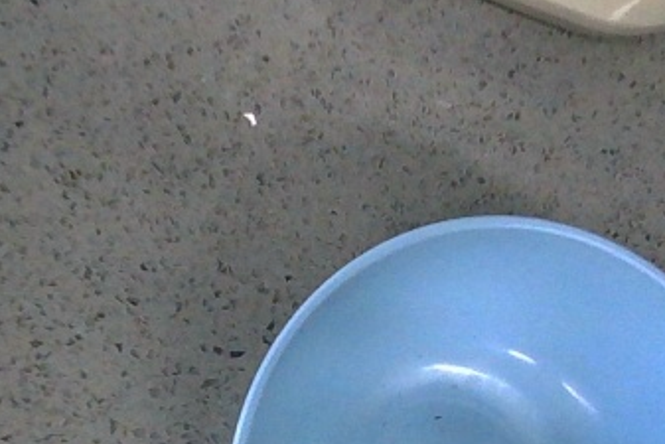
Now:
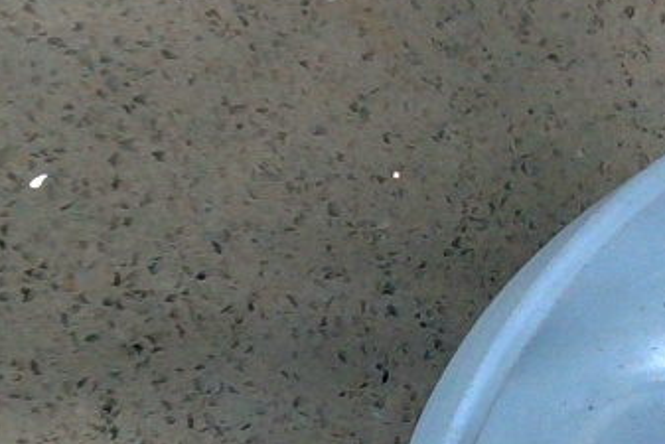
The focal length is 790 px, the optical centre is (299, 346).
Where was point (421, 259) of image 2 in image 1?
out of view
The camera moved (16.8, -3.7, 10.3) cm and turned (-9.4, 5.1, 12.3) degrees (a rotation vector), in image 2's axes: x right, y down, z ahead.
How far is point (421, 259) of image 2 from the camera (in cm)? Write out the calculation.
In image 1: out of view, so can't triangulate
Estimated depth ≈ 17.7 cm
